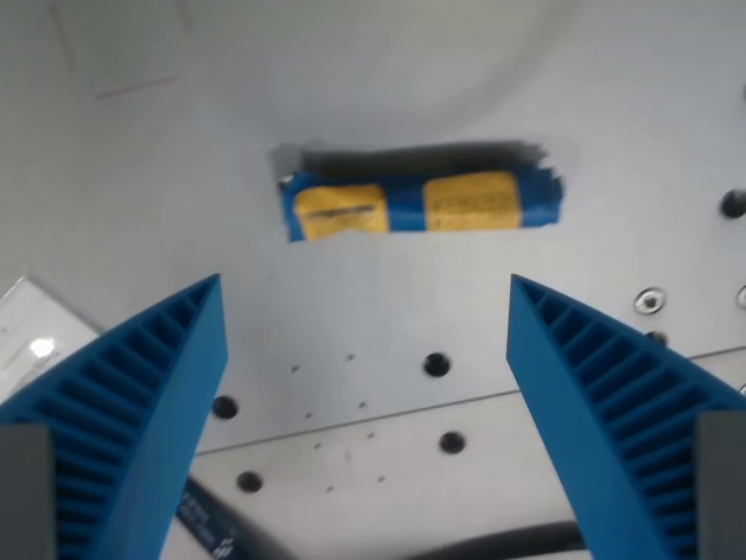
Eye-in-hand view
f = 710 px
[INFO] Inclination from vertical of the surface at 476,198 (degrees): 61°
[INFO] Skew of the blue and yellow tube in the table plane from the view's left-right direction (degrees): 5°
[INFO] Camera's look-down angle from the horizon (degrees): 66°
